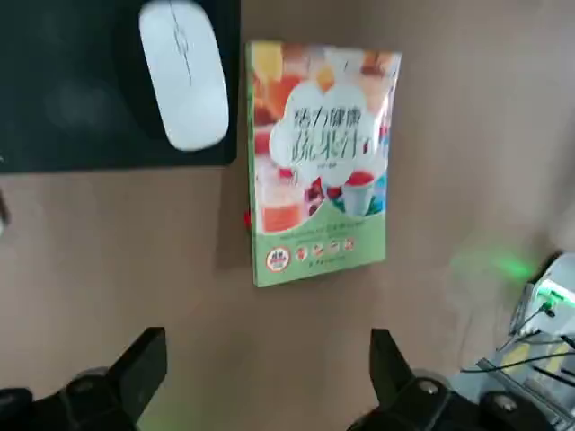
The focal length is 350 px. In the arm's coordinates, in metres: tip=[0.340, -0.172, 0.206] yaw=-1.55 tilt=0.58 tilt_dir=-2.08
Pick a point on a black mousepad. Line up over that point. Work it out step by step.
Black mousepad: at (78, 107)
Spot straight below the gripper: (171, 196)
Offset right in the image ≈ -0.059 m
Offset up in the image ≈ 0.084 m
Image right, in the arm's axes = (cos(yaw), sin(yaw)) = (cos(-1.55), sin(-1.55)) = (0.021, -1.000)
Image up, in the arm's axes = (-sin(yaw), cos(yaw)) = (1.000, 0.021)
Move = offset right · image right + offset up · image up = -0.059 · (0.021, -1.000) + 0.084 · (1.000, 0.021) = (0.083, 0.061) m
Goal = tip + move = (0.340, -0.172) + (0.083, 0.061) = (0.423, -0.111) m
Distance to move = √(0.083² + 0.061²) = 0.103 m
Lined up before the move (within 0.02 m)? 0.103 ≥ 0.02, so no
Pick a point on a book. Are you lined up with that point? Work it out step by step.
Book: at (320, 101)
Spot straight below the gripper: (171, 196)
Offset right in the image ≈ 0.155 m
Offset up in the image ≈ 0.078 m
Image right, in the arm's axes = (cos(yaw), sin(yaw)) = (cos(-1.55), sin(-1.55)) = (0.021, -1.000)
Image up, in the arm's axes = (-sin(yaw), cos(yaw)) = (1.000, 0.021)
Move = offset right · image right + offset up · image up = 0.155 · (0.021, -1.000) + 0.078 · (1.000, 0.021) = (0.081, -0.153) m
Goal = tip + move = (0.340, -0.172) + (0.081, -0.153) = (0.421, -0.325) m
Distance to move = √(0.081² + (-0.153)²) = 0.173 m
Lined up (within 0.02 m)? 0.173 ≥ 0.02, so no
